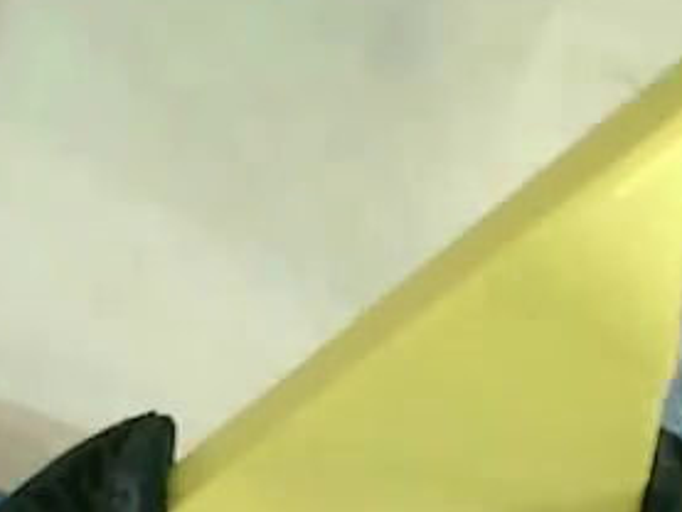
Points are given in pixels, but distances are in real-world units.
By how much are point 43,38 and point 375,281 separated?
60 mm

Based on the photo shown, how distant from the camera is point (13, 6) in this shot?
157 mm

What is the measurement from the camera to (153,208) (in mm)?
165

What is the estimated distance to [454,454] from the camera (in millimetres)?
111

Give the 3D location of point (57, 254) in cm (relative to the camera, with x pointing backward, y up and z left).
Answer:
(-16.6, 0.0, 4.3)

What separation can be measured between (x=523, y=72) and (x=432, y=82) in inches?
0.51

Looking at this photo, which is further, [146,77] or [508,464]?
[146,77]

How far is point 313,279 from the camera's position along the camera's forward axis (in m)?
0.17

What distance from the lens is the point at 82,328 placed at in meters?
0.17

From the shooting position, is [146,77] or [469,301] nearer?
[469,301]

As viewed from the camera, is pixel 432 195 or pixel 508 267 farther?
pixel 432 195

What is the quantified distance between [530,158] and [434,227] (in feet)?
0.06

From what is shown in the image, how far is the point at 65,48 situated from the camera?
0.16 m

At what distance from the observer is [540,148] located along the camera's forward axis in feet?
0.53

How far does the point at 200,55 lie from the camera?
15.9 cm

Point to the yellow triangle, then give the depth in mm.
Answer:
[483, 390], 107 mm

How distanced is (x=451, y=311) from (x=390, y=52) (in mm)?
65

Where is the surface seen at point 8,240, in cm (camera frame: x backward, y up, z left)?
(-16.6, 0.2, 5.0)
